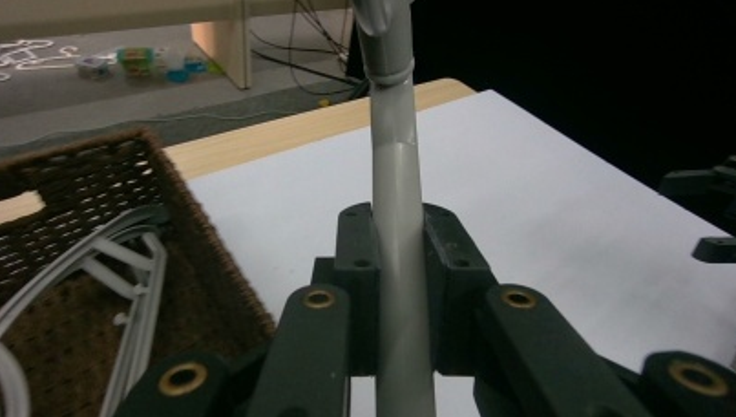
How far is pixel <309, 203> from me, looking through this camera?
470 mm
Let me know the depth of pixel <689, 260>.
515 mm
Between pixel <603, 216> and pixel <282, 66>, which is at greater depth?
pixel <282, 66>
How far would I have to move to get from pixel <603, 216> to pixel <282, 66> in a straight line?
1879 mm
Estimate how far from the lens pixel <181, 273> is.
368 mm
